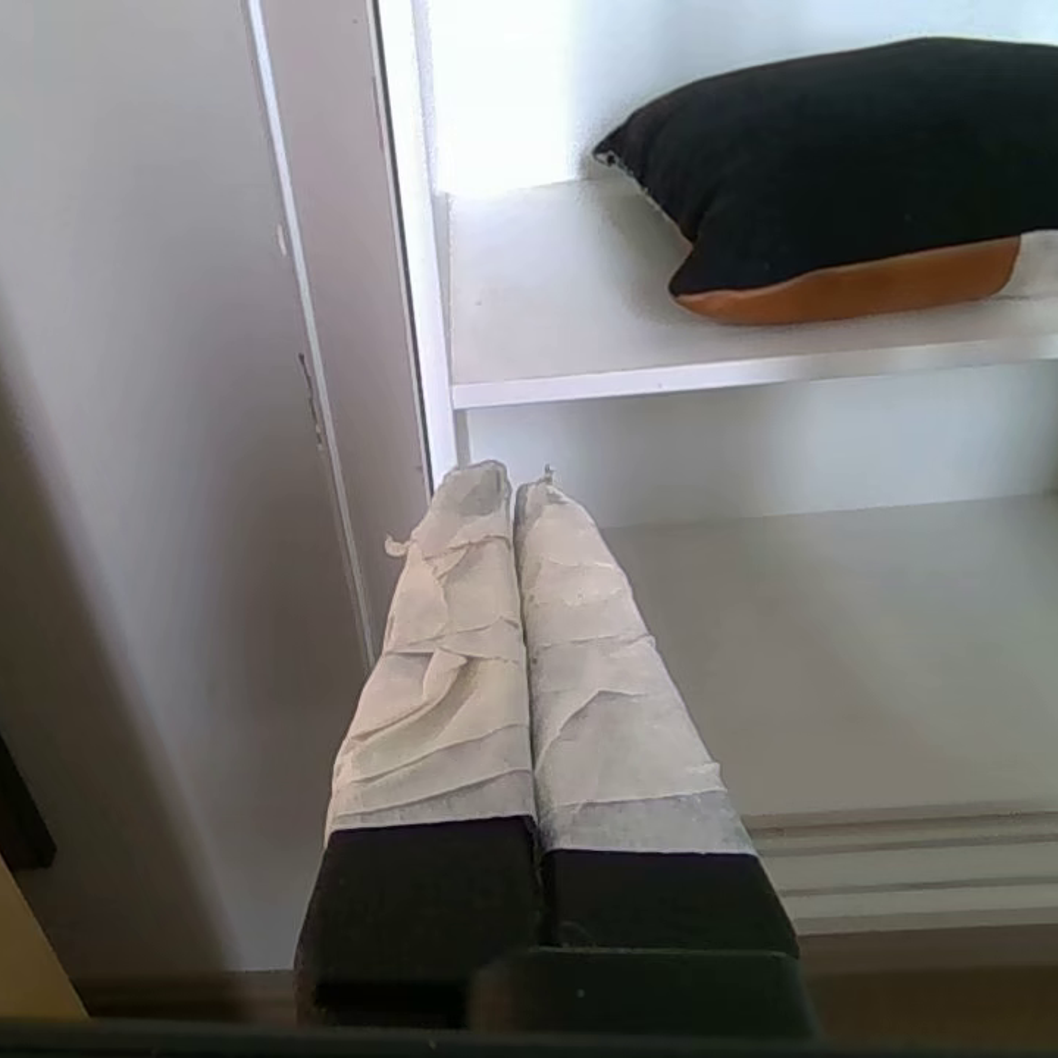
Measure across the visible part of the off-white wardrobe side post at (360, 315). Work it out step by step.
Real size: about 3.8 cm
Opposite edges: (315, 323), (406, 308)
Size in the image = sqrt((406 - 315)^2 + (323 - 308)^2) = 92 px
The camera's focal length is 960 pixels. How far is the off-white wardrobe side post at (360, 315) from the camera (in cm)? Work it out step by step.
Distance = focal length * real size / size in the image = 960 * 3.8 / 92 = 39.7 cm
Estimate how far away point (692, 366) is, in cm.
64.4
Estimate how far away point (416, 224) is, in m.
0.363
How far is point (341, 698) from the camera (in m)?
0.535
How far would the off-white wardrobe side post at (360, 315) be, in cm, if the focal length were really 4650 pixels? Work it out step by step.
Distance = focal length * real size / size in the image = 4650 * 3.8 / 92 = 192.1 cm
